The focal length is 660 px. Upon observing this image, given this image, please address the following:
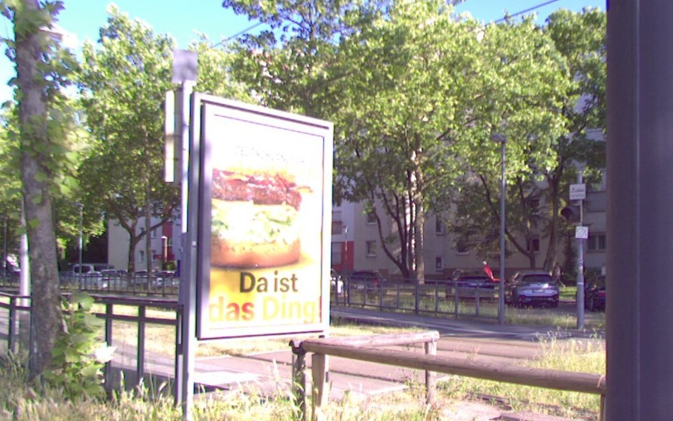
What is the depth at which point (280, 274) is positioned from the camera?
5.96 m

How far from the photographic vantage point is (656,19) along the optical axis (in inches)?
74.3

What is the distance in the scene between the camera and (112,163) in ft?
126

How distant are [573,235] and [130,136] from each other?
2778 cm

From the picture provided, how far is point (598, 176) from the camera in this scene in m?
38.3

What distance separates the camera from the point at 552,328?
1481 cm

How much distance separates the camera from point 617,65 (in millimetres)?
1988

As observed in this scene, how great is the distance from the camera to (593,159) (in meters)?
37.5

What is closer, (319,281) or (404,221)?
(319,281)

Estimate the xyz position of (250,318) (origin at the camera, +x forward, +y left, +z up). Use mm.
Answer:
(5711, 717, -894)

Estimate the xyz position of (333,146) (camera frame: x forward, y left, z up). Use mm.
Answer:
(6476, 17, 588)

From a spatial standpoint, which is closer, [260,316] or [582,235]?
[260,316]

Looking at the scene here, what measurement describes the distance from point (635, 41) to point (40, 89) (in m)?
5.15

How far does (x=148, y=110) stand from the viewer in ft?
100

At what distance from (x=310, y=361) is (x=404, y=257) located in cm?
3438

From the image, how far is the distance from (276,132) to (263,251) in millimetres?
1036

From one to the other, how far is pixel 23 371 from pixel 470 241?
4588cm

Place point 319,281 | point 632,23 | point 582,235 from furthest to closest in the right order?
1. point 582,235
2. point 319,281
3. point 632,23

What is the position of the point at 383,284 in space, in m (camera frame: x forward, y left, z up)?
(19.12, -1.37, -2.08)

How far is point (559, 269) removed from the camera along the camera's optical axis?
38339 millimetres

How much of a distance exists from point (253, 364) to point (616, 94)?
8.38 meters

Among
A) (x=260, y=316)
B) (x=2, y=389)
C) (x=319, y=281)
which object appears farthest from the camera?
(x=2, y=389)

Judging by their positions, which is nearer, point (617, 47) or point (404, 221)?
point (617, 47)
